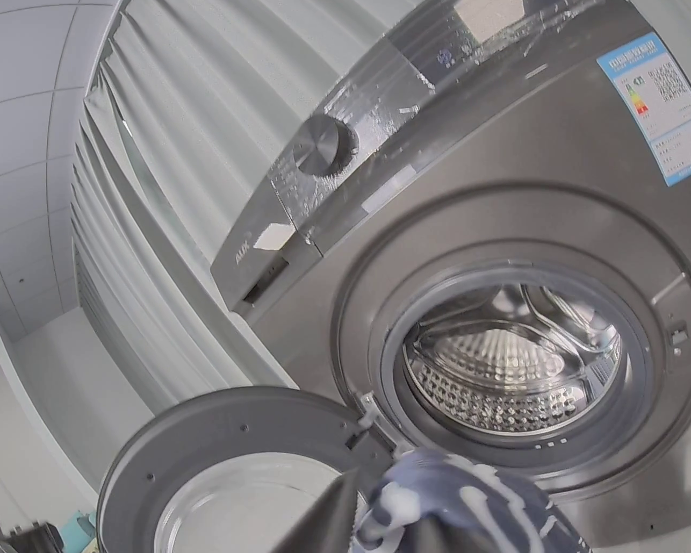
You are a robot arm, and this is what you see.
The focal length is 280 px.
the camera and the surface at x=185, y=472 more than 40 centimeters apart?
no
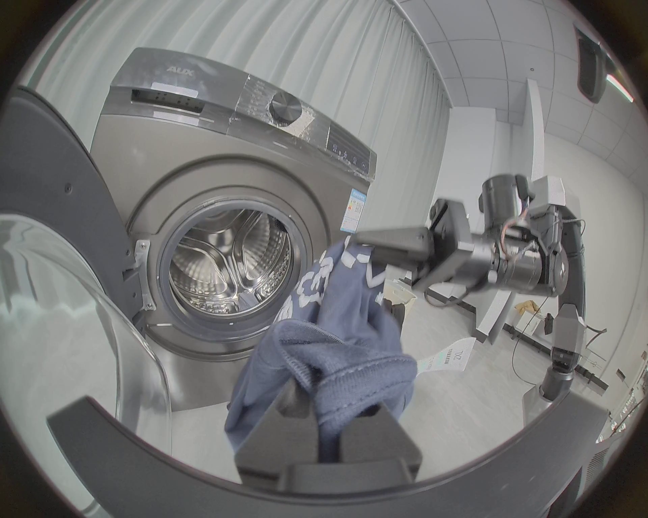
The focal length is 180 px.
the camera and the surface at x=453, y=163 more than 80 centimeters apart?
yes
